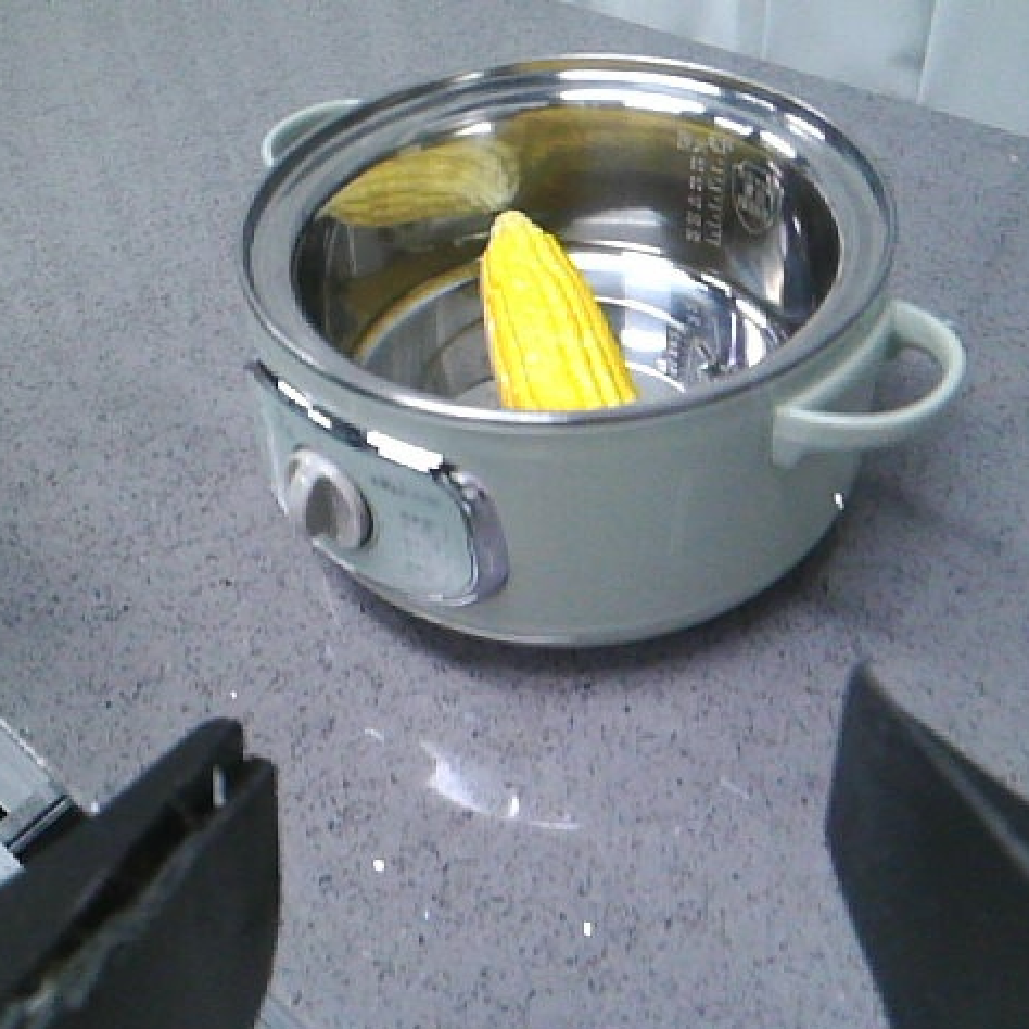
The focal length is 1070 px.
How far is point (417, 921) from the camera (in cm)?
35.4
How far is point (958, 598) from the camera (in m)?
0.433
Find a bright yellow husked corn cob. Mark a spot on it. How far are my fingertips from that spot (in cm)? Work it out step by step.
Where the fingertips would meet: at (552, 789), depth ≈ 11.7 cm
Bright yellow husked corn cob: at (554, 348), depth ≈ 40.8 cm
Ahead = object depth - fingertip depth = 40.8 - 11.7 = 29.1 cm
Right of the fingertips ≈ 0.8 cm
Down from the fingertips ≈ -8.8 cm
Distance = sqrt(ahead^2 + right^2 + down^2) = sqrt(29.1^2 + 0.8^2 + (-8.8)^2) = 30.4 cm
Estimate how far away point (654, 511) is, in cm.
34.6
